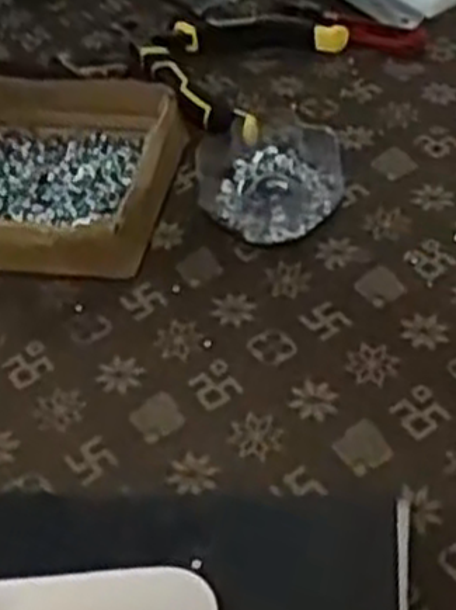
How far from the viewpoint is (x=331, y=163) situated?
1.854ft

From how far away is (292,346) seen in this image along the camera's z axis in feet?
1.615

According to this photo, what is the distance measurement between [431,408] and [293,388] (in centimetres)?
6.1

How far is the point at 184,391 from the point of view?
1.590ft

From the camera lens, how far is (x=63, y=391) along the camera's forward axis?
0.492 metres

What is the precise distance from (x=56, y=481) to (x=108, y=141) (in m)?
0.221

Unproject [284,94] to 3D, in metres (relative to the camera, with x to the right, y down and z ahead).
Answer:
(0.034, -0.127, 0.623)

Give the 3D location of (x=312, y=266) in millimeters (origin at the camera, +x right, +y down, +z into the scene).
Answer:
(43, -20, 527)

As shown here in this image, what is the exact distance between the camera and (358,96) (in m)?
0.617

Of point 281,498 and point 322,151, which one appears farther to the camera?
point 322,151

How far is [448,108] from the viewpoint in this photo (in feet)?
1.957

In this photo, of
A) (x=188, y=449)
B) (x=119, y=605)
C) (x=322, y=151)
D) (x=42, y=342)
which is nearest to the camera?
(x=119, y=605)

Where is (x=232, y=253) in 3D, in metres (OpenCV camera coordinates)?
(0.002, -0.027, 0.538)

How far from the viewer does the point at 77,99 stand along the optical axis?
0.605m

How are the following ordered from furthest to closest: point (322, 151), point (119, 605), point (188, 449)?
point (322, 151) > point (188, 449) > point (119, 605)

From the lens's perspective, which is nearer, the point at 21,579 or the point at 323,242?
the point at 21,579

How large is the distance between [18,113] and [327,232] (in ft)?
0.690

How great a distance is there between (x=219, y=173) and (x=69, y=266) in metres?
0.096

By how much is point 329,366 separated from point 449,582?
4.42 inches

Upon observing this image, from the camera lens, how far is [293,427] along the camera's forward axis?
0.463m

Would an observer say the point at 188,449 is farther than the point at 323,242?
No

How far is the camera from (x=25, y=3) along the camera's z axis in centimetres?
72.9

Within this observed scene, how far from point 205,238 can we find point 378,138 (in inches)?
4.76
